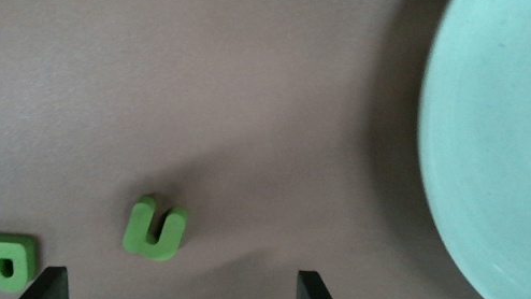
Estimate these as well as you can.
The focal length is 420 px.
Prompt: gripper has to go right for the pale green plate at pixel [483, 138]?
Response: Yes.

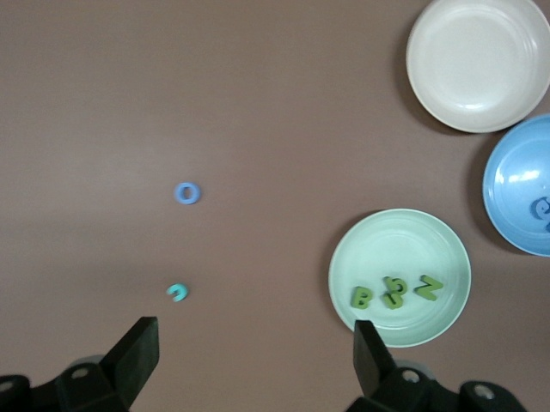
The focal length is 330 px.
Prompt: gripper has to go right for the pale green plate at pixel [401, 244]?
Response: Yes.

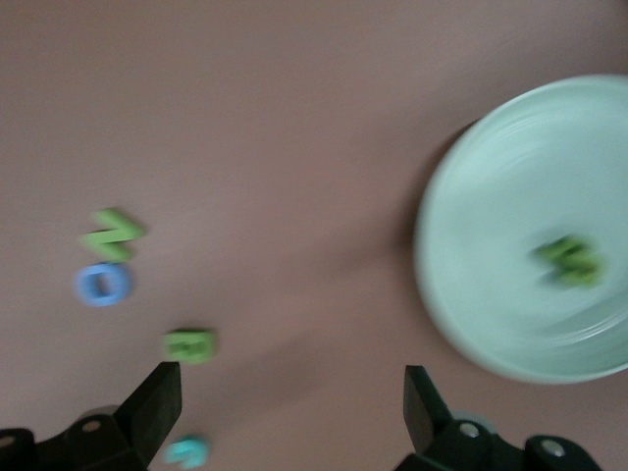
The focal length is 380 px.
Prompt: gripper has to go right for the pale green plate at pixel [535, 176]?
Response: Yes.

